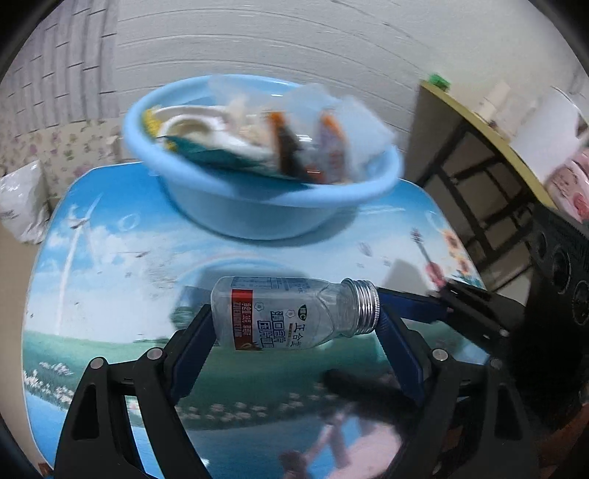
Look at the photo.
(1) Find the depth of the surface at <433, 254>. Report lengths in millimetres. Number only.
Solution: 268
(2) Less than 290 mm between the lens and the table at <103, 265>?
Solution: yep
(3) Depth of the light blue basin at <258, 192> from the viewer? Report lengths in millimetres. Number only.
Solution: 101
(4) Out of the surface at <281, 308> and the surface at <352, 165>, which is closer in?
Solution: surface at <281, 308>
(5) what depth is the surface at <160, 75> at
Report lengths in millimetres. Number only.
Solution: 386
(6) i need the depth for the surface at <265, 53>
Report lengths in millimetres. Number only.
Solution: 410
